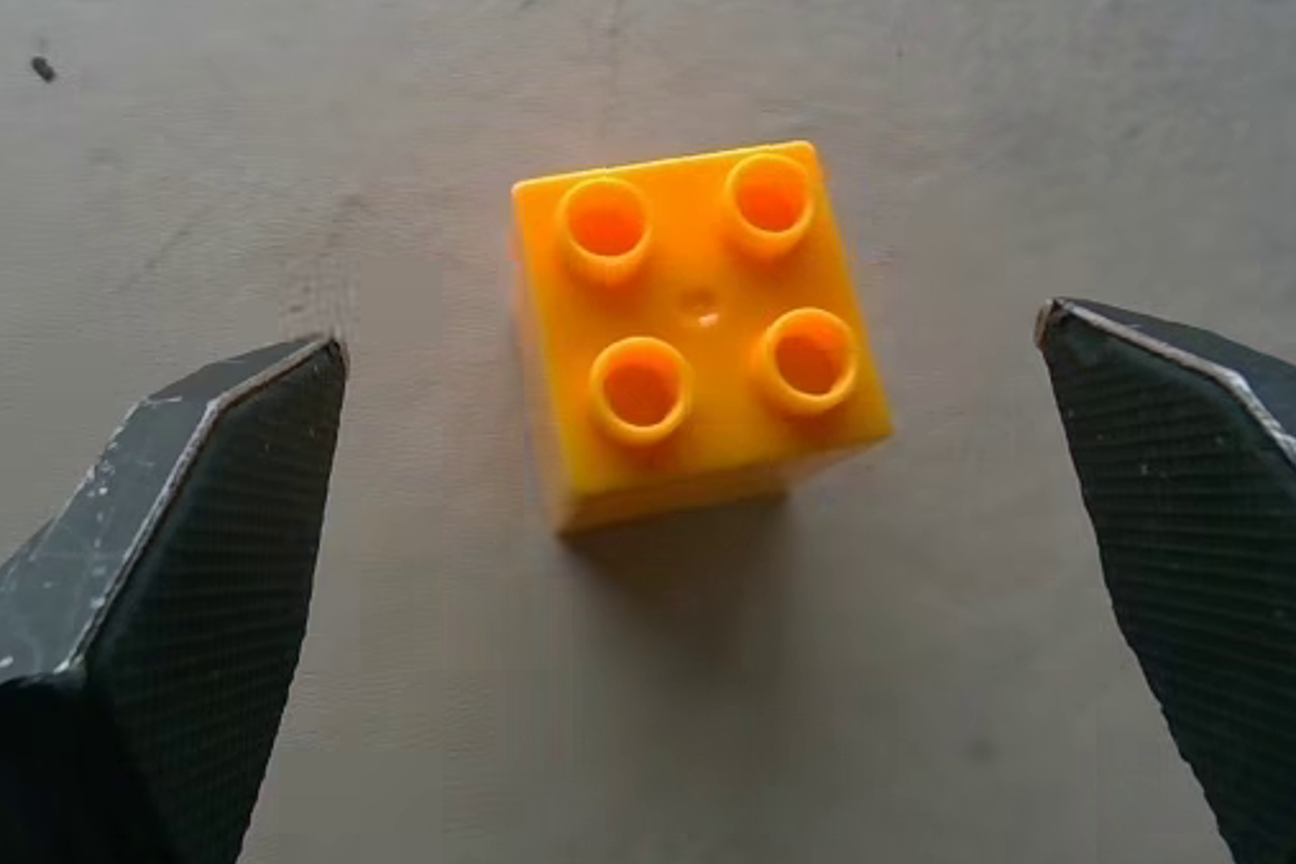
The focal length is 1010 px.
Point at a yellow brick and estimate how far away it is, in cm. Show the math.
Position in the image: (699, 328)
Edges: (536, 360), (854, 293)
Size in the image = √((854 − 536)² + (360 − 293)²) = 325 px
True size ≈ 3.0 cm
Depth = focal length × true size / size in the image = 1010 × 3.0 / 325 = 9.3 cm
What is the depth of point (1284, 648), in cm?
6.7
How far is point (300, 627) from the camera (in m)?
0.090
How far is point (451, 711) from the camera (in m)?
0.107
